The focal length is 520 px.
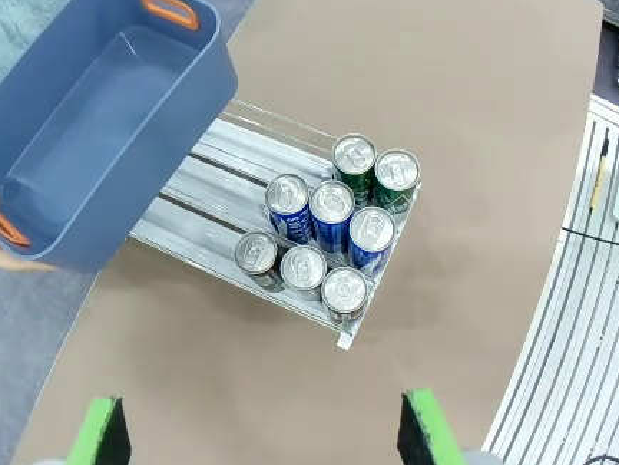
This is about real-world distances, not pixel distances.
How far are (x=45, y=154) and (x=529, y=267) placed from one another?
0.643 m

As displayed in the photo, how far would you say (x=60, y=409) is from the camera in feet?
2.189

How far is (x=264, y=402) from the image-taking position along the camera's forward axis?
2.155 ft

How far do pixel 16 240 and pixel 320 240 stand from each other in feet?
1.193

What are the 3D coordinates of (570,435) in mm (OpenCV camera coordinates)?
(437, 328, 730)

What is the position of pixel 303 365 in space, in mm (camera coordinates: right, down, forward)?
(-7, 175, 668)

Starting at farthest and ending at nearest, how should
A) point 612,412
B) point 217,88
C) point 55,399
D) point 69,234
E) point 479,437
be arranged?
point 612,412
point 55,399
point 479,437
point 217,88
point 69,234

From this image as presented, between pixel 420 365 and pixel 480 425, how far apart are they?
4.64 inches

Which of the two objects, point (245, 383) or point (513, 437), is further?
point (513, 437)

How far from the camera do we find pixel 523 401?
754 mm

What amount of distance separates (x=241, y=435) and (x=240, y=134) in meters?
0.434

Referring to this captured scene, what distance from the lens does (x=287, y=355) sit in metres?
0.673

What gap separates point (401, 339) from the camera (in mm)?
669

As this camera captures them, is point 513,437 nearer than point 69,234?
No

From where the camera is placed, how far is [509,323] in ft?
2.177

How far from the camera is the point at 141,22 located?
21.74 inches

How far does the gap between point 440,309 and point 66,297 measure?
1395 mm

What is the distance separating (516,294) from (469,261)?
0.268ft

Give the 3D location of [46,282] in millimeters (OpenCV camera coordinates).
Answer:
(-924, 173, 1650)

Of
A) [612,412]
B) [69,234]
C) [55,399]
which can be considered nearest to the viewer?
[69,234]

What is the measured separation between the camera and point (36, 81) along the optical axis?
49.9cm

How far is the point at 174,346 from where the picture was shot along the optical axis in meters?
0.685

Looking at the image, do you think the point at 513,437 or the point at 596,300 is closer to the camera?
the point at 513,437
